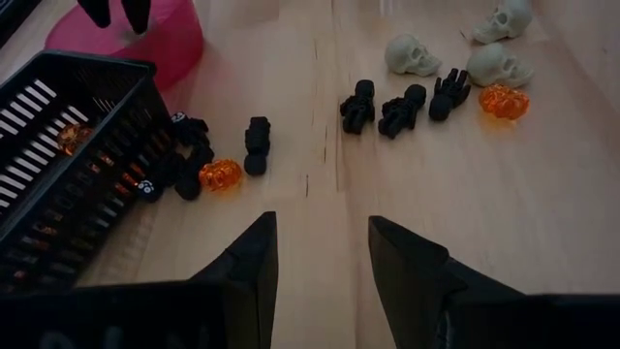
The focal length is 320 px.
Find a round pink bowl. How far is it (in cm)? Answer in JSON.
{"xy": [170, 45], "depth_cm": 23.5}
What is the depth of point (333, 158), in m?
0.18
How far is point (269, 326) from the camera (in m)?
0.09
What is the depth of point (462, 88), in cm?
17.4
